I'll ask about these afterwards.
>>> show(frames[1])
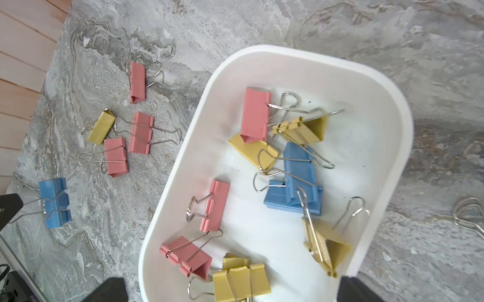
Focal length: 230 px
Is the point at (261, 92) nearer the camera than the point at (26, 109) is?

yep

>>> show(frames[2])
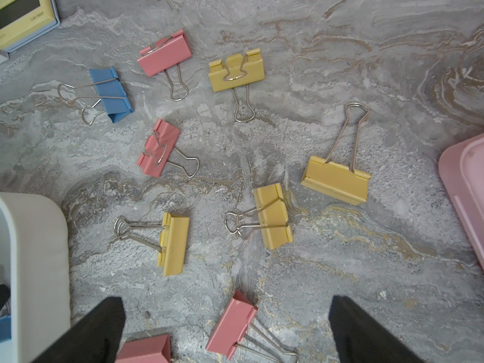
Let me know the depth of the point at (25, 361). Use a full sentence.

Measured from the camera, the point at (25, 361) is 175 mm away.

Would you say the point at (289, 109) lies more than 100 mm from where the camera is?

yep

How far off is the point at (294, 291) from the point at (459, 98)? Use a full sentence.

A straight line from the point at (459, 98) to the point at (294, 291) would be 212 mm long.

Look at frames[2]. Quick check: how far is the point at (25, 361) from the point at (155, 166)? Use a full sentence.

A string stretched from the point at (25, 361) to the point at (155, 166) would measure 180 mm.

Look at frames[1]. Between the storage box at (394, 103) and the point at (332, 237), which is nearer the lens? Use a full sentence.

The nearer to the camera, of the point at (332, 237) and the storage box at (394, 103), is the storage box at (394, 103).

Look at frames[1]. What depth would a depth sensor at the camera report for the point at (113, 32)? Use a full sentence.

Measured from the camera, the point at (113, 32) is 396 mm away.

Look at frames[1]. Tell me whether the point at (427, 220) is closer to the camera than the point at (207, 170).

yep

